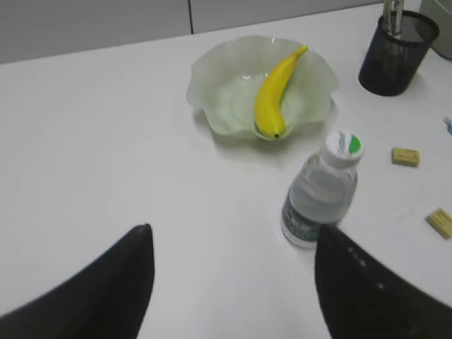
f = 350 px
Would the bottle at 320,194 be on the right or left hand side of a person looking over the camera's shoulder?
Right
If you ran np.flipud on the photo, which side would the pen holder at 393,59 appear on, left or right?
Right
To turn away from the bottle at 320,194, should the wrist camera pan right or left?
Left
